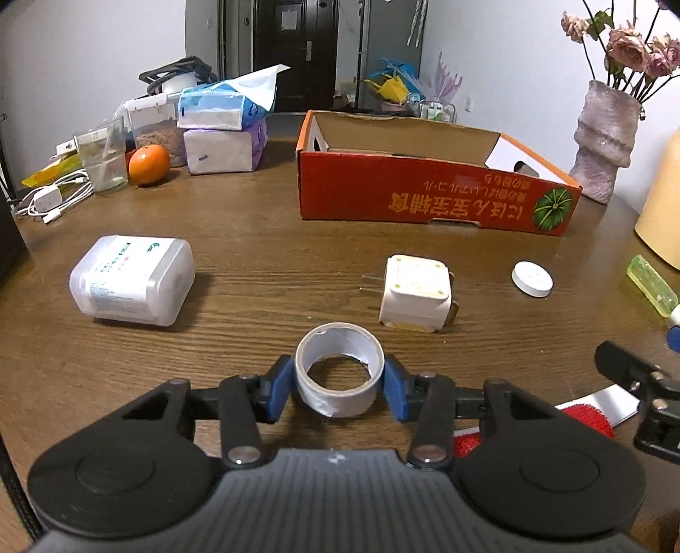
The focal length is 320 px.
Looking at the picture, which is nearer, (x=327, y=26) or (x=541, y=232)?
(x=541, y=232)

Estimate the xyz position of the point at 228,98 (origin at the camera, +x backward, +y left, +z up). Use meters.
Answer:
(-0.338, 0.139, 0.236)

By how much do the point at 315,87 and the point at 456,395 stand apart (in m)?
4.765

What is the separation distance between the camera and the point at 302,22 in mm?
3234

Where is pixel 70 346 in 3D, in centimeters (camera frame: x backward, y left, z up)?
(-17.2, 20.2, -4.7)

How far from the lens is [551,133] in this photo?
0.891m

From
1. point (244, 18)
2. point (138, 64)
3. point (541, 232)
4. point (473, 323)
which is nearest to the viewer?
point (473, 323)

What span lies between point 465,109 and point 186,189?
5.918 feet

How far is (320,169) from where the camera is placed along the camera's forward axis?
0.271 m

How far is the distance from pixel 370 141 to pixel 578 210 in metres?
0.368

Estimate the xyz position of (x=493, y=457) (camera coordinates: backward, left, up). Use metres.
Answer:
(-0.054, -0.033, -0.037)

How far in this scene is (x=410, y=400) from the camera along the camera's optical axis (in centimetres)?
10.2

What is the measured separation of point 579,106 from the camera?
0.699m

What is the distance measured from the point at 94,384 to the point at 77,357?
0.110 feet

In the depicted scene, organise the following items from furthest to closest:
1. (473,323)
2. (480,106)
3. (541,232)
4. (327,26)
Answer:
(327,26) > (480,106) > (541,232) > (473,323)

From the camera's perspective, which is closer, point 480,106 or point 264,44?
point 480,106

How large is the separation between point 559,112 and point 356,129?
931 millimetres

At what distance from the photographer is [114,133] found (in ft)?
1.114

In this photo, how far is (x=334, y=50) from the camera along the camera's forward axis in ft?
11.662

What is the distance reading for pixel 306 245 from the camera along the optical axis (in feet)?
0.904

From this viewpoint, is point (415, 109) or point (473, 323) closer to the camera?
point (473, 323)

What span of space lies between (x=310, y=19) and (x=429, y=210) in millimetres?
4593

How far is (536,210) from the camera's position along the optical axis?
300 mm
